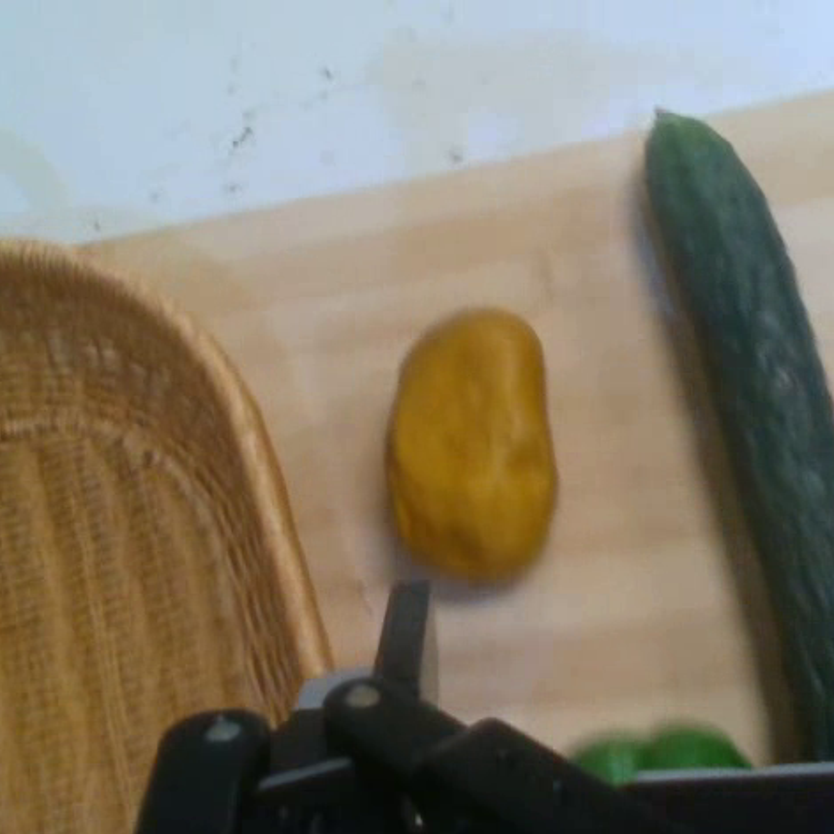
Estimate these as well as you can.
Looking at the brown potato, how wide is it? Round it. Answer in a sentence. The brown potato measures 6 centimeters across.
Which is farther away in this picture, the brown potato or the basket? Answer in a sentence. Of the pair the brown potato and the basket, the one farther out is the basket.
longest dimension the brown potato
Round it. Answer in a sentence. The length of the brown potato is about 10 centimeters.
